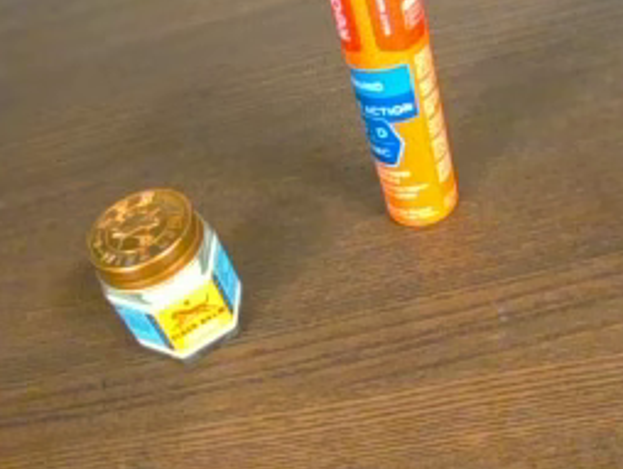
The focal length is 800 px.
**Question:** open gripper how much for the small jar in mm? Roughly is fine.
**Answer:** 43 mm

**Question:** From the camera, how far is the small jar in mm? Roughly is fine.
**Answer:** 261 mm

